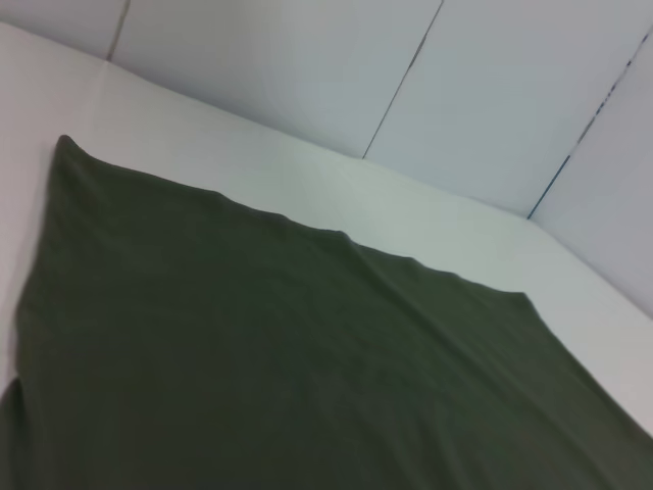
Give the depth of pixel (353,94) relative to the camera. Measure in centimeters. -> Approximately 90.6 cm.
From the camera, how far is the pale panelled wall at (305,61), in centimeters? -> The depth is 85.9 cm.
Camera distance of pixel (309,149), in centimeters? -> Depth: 86.8 cm.
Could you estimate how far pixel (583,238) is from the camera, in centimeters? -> That's 106.4 cm.
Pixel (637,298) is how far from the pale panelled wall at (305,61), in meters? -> They're about 0.614 m apart.
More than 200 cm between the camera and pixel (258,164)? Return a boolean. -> false
